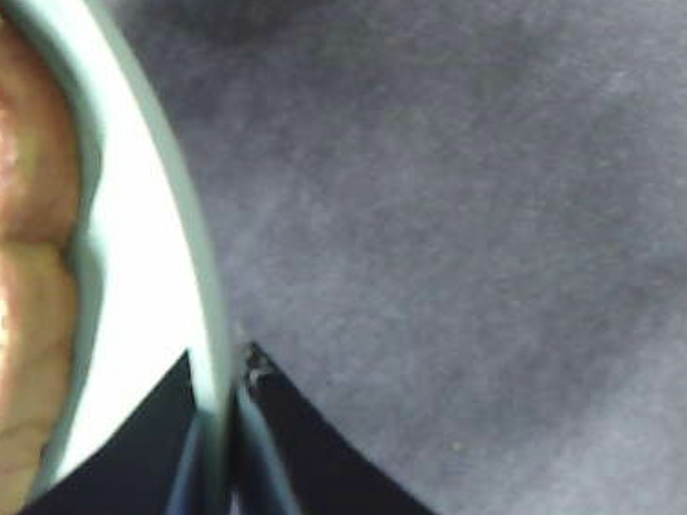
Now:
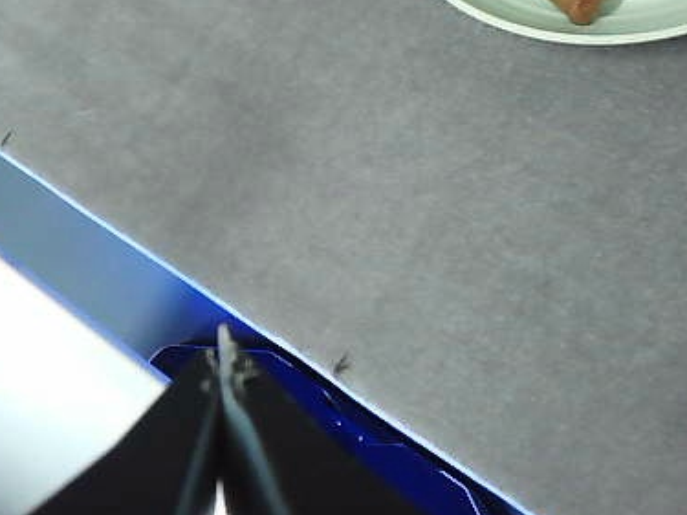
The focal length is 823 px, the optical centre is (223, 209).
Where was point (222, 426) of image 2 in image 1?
on the gripper
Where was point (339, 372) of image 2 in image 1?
out of view
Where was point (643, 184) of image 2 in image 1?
out of view
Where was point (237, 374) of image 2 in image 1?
on the gripper
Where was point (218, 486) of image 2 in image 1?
on the gripper
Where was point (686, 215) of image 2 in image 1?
out of view
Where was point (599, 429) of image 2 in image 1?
out of view
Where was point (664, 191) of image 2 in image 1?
out of view
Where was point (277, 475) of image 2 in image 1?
on the gripper
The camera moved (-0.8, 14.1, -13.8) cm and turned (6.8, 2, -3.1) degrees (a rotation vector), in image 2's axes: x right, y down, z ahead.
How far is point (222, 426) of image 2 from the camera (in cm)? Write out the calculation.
Match in image 1: it moves with the camera, so can't triangulate
Estimated depth: about 11.4 cm
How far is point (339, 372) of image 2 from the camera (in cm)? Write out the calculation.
Match in image 1: out of view, so can't triangulate
Estimated depth: about 34.3 cm
